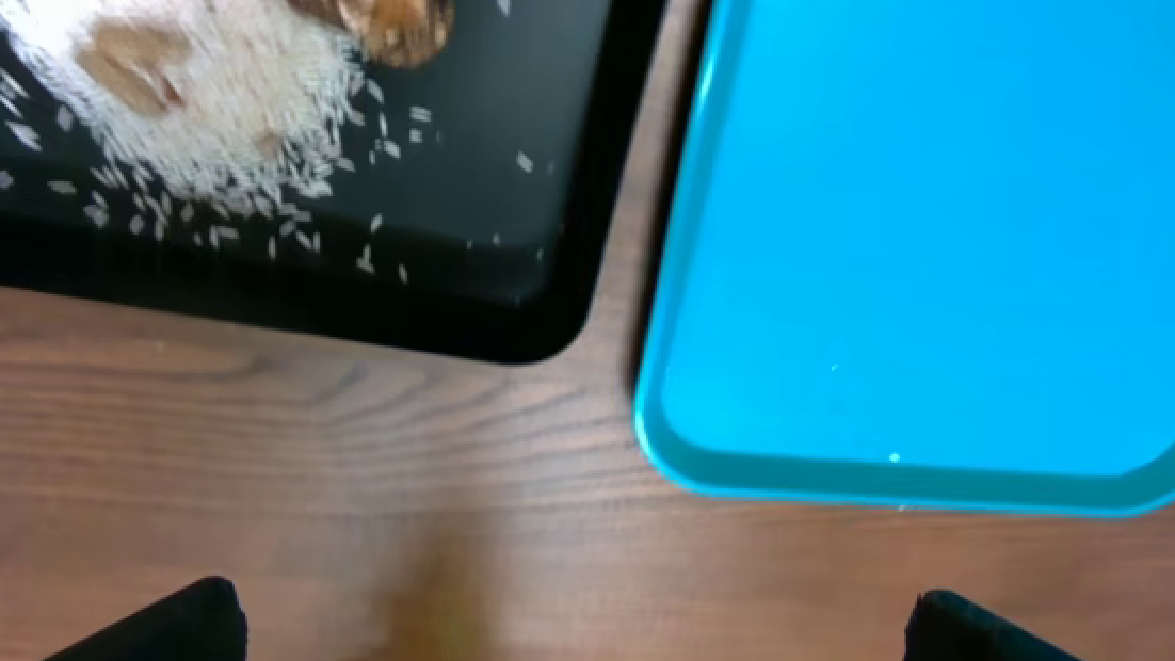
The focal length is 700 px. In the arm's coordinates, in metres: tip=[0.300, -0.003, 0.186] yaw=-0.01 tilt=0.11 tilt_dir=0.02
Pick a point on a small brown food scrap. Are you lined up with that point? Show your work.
Small brown food scrap: pixel (133, 50)
Where the gripper would land: (522, 244)
Offset right in the image ≈ -0.119 m
Offset up in the image ≈ 0.068 m
Image right, in the arm's axes = (cos(yaw), sin(yaw)) = (cos(-0.01), sin(-0.01)) = (1.000, -0.010)
Image up, in the arm's axes = (-sin(yaw), cos(yaw)) = (0.010, 1.000)
Move = offset right × image right + offset up × image up = -0.119 × (1.000, -0.010) + 0.068 × (0.010, 1.000) = (-0.118, 0.069) m
Target = tip + move = (0.300, -0.003) + (-0.118, 0.069) = (0.182, 0.066) m
Distance to move = √((-0.118)² + 0.069²) = 0.137 m
Lined up (within 0.02 m)? 0.137 ≥ 0.02, so no
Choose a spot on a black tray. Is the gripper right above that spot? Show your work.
Black tray: pixel (529, 84)
Where the gripper would land: (522, 244)
Offset right in the image ≈ 0.004 m
Offset up in the image ≈ 0.057 m
Image right, in the arm's axes = (cos(yaw), sin(yaw)) = (cos(-0.01), sin(-0.01)) = (1.000, -0.010)
Image up, in the arm's axes = (-sin(yaw), cos(yaw)) = (0.010, 1.000)
Move = offset right × image right + offset up × image up = 0.004 × (1.000, -0.010) + 0.057 × (0.010, 1.000) = (0.005, 0.057) m
Target = tip + move = (0.300, -0.003) + (0.005, 0.057) = (0.305, 0.054) m
Distance to move = √(0.005² + 0.057²) = 0.057 m
Lined up (within 0.02 m)? 0.057 ≥ 0.02, so no
